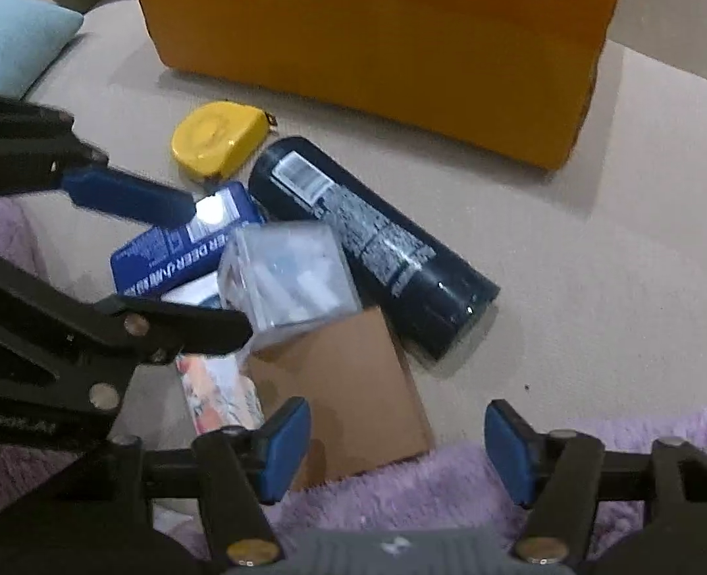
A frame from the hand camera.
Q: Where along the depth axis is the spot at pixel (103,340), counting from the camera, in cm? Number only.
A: 9.8
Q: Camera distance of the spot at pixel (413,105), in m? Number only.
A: 0.262
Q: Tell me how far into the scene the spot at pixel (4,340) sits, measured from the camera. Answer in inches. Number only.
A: 3.2
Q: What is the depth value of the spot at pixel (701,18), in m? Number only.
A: 0.299
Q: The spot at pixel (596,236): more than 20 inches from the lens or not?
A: no
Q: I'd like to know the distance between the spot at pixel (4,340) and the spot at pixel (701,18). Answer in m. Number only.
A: 0.504
